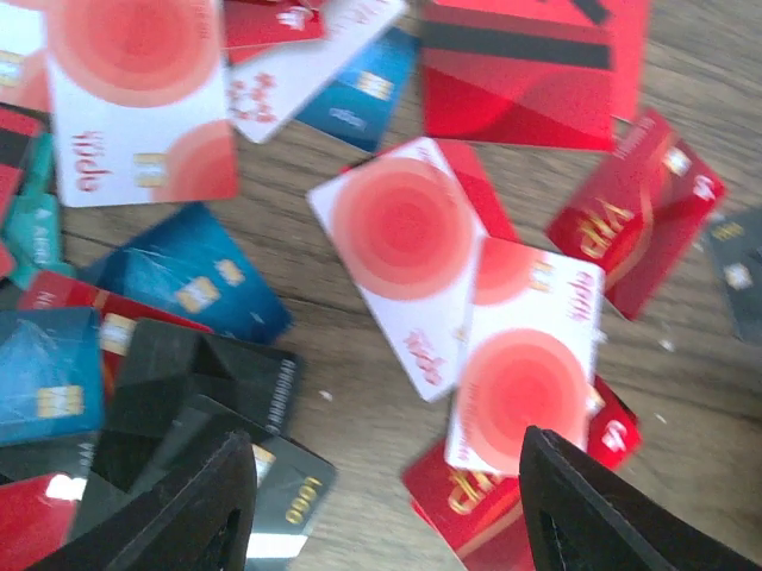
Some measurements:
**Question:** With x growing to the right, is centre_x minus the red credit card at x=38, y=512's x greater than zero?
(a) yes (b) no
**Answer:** (a)

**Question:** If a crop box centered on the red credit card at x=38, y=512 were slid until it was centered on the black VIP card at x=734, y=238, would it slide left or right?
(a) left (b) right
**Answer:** (b)

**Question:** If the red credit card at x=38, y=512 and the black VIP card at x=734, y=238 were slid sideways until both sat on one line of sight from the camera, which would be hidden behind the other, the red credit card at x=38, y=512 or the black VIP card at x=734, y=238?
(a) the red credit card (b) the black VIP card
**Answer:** (b)

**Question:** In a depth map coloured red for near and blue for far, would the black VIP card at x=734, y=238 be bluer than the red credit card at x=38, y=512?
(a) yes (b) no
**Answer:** (a)

